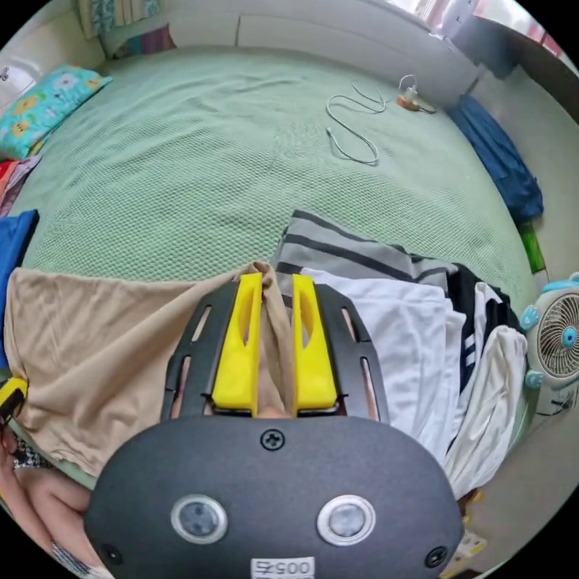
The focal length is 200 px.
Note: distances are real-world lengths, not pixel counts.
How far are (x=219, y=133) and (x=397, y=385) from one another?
429 mm

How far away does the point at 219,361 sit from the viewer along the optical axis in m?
0.069

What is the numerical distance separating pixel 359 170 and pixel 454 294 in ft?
0.790

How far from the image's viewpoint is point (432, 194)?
326 mm

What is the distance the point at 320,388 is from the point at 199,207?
0.244 meters

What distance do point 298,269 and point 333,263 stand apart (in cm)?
3.5

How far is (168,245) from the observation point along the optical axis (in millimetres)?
209

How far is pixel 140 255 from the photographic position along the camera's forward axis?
200 mm

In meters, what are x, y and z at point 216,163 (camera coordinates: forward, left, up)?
(0.252, 0.105, 0.184)

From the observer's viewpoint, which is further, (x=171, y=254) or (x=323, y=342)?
(x=171, y=254)

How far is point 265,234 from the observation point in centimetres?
23.3

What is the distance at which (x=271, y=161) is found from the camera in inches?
10.65

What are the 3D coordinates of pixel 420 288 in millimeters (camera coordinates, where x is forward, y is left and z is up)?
(177, -128, 1)

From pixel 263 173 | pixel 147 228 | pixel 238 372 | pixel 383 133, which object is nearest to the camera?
pixel 238 372

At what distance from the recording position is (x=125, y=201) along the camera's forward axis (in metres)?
0.211

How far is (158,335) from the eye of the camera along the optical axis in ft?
0.545

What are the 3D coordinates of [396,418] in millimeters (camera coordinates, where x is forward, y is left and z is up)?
(155, -101, -121)

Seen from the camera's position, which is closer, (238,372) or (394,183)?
(238,372)

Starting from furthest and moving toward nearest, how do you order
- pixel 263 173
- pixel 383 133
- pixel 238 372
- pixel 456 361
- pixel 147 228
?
pixel 383 133 > pixel 263 173 > pixel 147 228 > pixel 456 361 > pixel 238 372

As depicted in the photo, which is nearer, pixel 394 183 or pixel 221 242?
pixel 221 242

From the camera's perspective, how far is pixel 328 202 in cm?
25.9

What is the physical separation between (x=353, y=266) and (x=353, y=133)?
1.124 feet

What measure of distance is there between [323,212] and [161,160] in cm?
26.1
